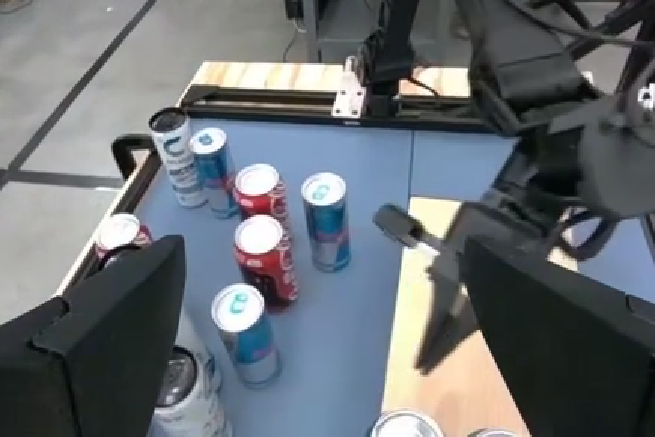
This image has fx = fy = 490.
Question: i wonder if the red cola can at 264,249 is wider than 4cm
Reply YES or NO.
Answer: YES.

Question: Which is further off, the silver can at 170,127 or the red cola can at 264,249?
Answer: The silver can.

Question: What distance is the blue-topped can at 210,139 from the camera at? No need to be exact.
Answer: Approximately 68cm.

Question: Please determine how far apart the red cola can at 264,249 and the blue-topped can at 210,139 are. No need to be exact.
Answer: Approximately 21cm.

